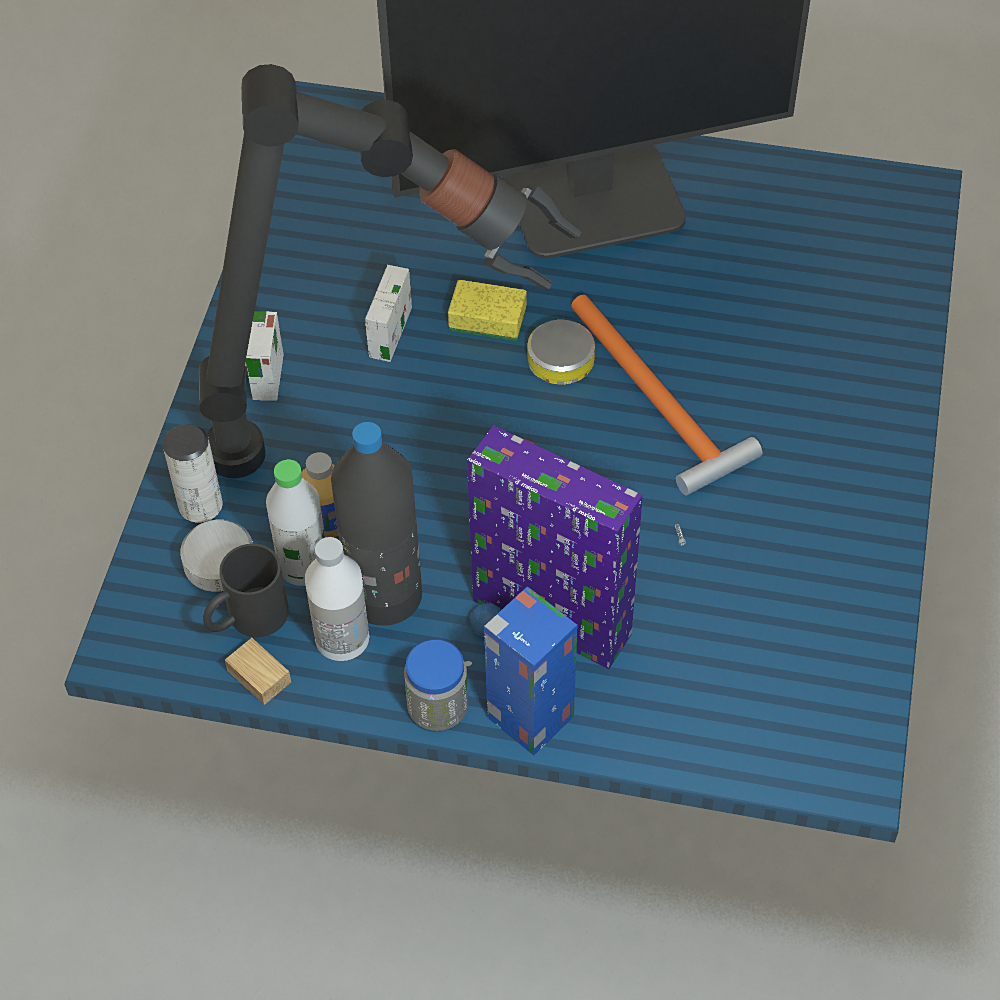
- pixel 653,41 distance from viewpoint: 2.45 m
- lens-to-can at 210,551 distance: 2.30 m
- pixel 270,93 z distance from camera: 1.93 m
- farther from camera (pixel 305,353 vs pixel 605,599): pixel 305,353
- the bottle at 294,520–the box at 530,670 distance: 0.35 m
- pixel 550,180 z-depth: 2.67 m
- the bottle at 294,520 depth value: 2.20 m
